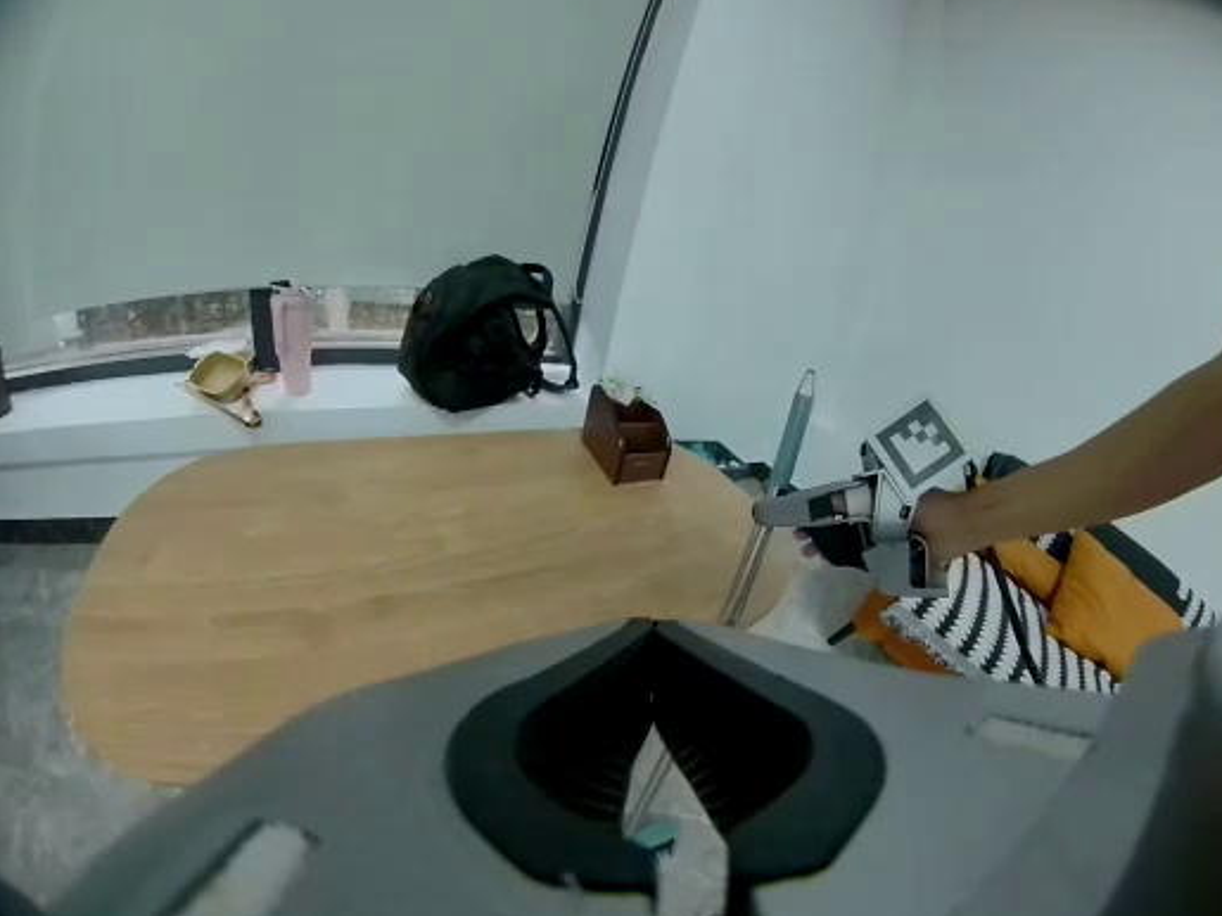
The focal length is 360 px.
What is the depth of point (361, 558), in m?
0.33
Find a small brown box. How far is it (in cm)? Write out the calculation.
Location: (627, 440)
Edge pixels: (615, 483), (636, 400)
Apparent size = sqrt((636 - 615)^2 + (483 - 400)^2) = 86 px
Actual size ≈ 15.1 cm
Distance = focal length * actual size / apparent size = 360 * 15.1 / 86 = 63.2 cm
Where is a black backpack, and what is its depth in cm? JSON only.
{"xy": [463, 357], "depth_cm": 73.9}
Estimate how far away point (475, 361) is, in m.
0.76
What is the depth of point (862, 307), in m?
1.31
